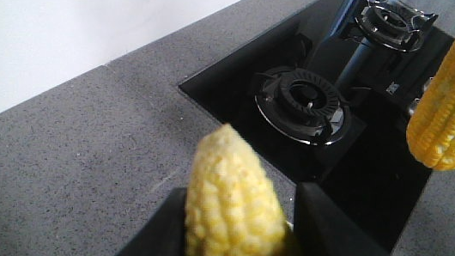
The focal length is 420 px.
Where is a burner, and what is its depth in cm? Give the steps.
Position in the image: (302, 106)
Opposite edges: (261, 82), (345, 130)
Span in the image = √((345 - 261)² + (130 - 82)²) = 97 px
Real span ≈ 16.4 cm
Distance from the camera = focal length · real span / span in the image = 420 · 16.4 / 97 = 71.0 cm
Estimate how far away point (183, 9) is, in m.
0.763
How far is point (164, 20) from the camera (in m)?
0.738
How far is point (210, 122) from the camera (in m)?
0.662
